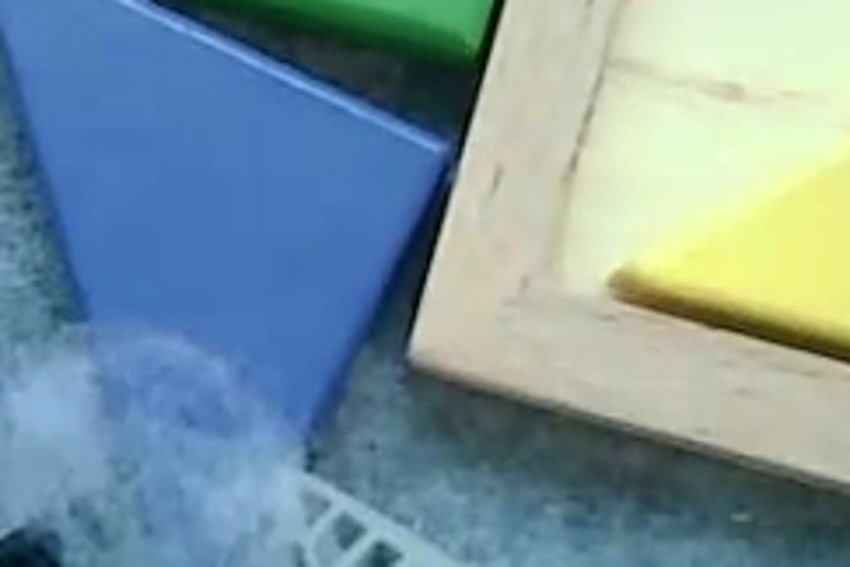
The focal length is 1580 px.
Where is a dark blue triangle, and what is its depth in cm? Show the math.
Location: (208, 166)
Edges: (83, 311), (216, 34)
Size in pixels = sqrt((216 - 83)^2 + (311 - 34)^2) = 307 px
True size: about 2.6 cm
Depth = focal length * true size / size in pixels = 1580 * 2.6 / 307 = 13.4 cm
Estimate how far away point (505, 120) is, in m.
0.128
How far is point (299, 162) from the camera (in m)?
0.130
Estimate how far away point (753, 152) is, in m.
0.131
